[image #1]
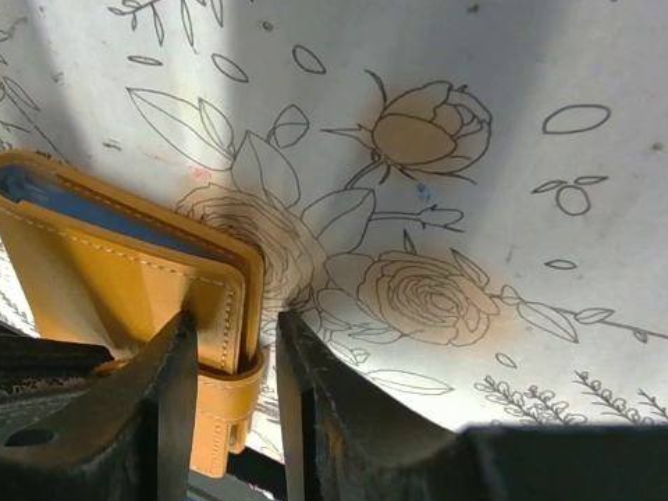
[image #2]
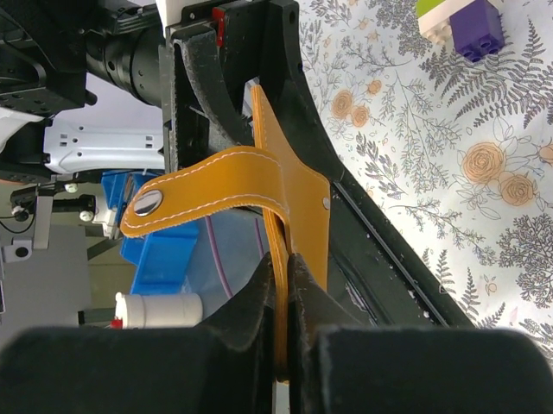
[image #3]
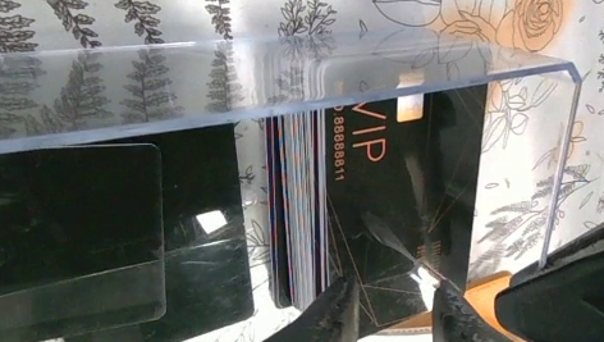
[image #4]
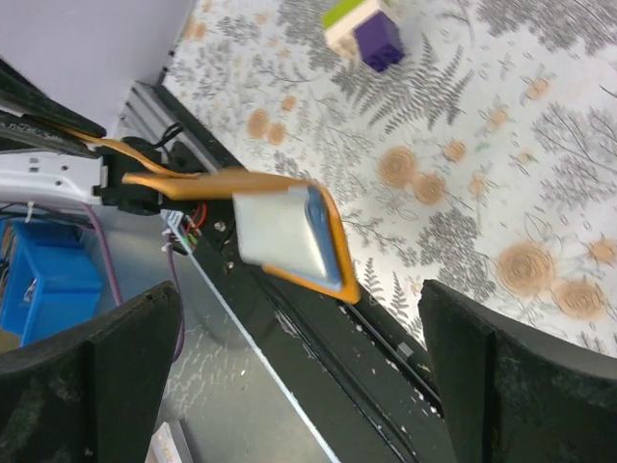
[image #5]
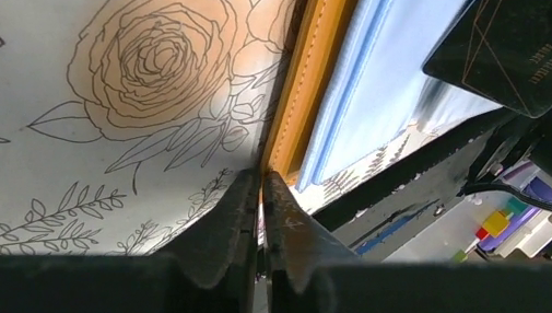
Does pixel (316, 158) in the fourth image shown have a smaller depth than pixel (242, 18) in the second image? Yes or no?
no

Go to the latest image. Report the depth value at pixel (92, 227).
117mm

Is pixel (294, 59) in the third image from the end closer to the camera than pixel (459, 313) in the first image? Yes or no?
no

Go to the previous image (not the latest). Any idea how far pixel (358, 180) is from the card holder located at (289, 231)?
204mm

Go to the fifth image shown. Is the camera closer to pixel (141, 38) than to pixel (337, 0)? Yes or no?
yes

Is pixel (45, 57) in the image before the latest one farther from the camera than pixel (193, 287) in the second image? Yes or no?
no

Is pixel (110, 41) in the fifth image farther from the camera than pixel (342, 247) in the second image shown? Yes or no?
no

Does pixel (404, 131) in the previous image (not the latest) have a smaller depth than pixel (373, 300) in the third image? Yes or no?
no

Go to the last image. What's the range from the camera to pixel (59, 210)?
106mm

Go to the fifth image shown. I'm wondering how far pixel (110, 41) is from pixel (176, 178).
51mm

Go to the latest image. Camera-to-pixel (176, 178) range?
126mm

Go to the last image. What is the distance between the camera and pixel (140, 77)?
93mm

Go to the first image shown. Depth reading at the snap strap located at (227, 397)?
159mm

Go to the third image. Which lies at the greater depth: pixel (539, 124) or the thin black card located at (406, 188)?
pixel (539, 124)

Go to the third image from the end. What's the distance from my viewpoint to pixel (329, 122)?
139mm

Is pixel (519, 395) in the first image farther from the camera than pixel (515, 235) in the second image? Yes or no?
no

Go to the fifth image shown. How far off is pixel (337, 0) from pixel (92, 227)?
81mm

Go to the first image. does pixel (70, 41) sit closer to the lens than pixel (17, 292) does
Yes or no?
yes

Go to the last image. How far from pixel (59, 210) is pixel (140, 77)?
38mm

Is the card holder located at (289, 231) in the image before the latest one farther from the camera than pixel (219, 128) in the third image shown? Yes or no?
yes

